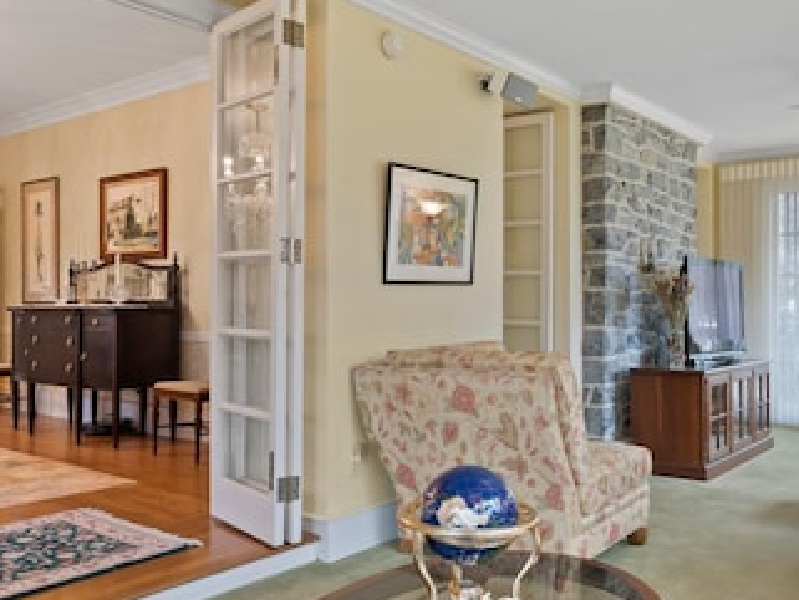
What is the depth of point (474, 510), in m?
1.639
